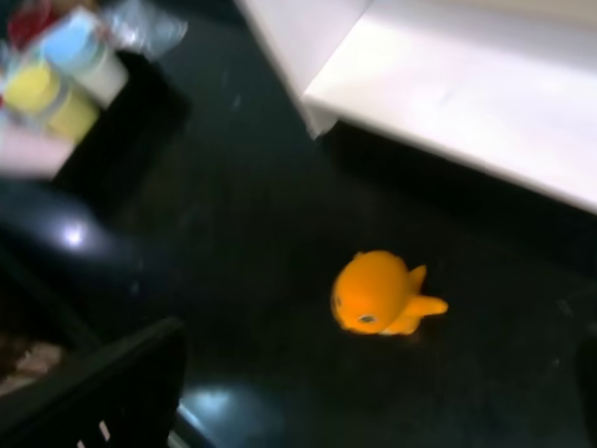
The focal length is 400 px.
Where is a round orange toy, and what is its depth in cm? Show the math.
Position in the image: (381, 305)
Opposite edges: (389, 253), (389, 334)
Apparent size = 334 - 253 = 81 px
Physical size ≈ 7.2 cm
Depth = focal length * physical size / apparent size = 400 * 7.2 / 81 = 35.6 cm
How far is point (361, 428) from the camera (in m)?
0.393
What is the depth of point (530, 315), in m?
0.404
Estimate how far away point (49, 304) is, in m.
0.541
